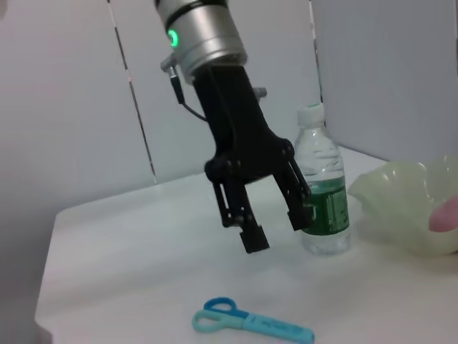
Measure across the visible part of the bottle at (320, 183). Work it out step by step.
Actual span ≈ 17.9 cm
Opposite edges: (313, 105), (327, 254)
Span in the image = sqrt((327 - 313)^2 + (254 - 105)^2) = 150 px
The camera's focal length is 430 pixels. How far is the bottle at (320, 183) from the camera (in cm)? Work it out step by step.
Depth = focal length * actual span / span in the image = 430 * 17.9 / 150 = 51.3 cm
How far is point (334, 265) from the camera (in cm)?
49.9
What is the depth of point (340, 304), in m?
0.430
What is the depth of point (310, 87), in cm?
97.8
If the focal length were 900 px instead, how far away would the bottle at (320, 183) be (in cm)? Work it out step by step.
Depth = focal length * actual span / span in the image = 900 * 17.9 / 150 = 107.4 cm
